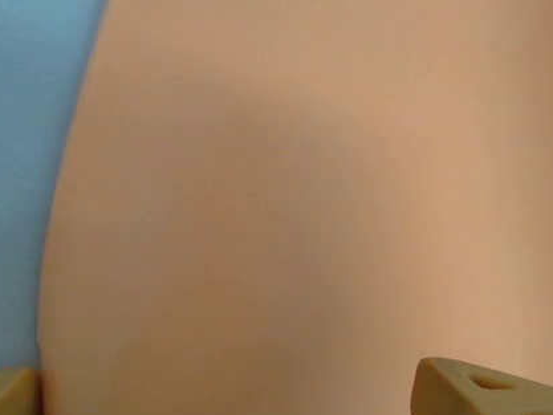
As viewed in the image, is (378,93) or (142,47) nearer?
(142,47)

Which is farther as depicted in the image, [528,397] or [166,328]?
[166,328]

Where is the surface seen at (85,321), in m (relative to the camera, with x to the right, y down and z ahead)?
(-0.037, 0.022, 0.097)

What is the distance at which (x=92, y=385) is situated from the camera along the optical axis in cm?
9.6

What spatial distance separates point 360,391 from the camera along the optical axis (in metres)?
0.12

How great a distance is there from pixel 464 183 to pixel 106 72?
9.0 cm

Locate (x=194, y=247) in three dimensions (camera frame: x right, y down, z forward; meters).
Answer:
(-0.017, 0.008, 0.106)

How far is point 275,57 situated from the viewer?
0.382ft

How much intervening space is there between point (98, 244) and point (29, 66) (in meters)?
0.04

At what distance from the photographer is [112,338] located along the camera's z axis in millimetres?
98

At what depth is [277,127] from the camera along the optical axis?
0.378 feet

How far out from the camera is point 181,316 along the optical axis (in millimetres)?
104

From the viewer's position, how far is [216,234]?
0.11 meters

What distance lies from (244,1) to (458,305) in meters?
0.09

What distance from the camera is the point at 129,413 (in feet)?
0.32

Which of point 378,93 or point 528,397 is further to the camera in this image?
point 378,93

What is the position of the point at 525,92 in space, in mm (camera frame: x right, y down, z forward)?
(67, -31, 146)

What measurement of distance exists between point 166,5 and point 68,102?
1.19 inches

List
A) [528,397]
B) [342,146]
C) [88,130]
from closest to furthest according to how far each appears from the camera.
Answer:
1. [528,397]
2. [88,130]
3. [342,146]

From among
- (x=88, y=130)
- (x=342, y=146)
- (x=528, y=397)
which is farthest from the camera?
(x=342, y=146)

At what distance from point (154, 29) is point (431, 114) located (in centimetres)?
7.0

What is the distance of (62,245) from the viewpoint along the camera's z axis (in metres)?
0.10
